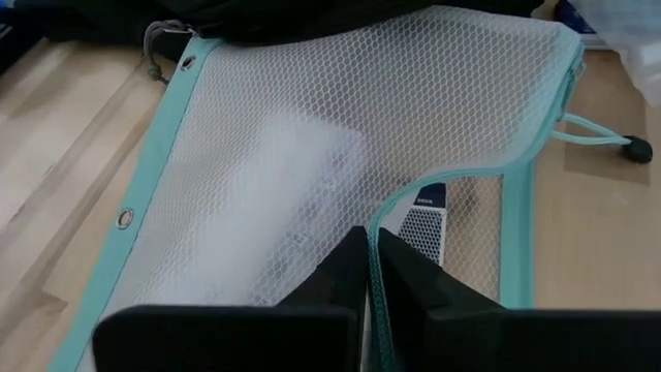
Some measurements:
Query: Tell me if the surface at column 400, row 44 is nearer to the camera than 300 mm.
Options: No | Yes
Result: Yes
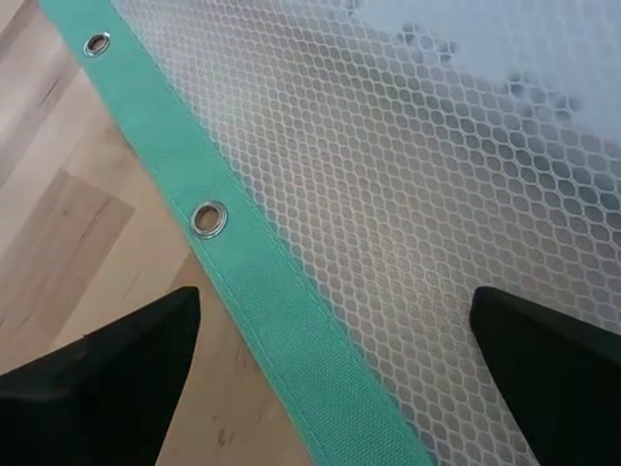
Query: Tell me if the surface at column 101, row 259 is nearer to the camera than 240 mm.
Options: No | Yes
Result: Yes
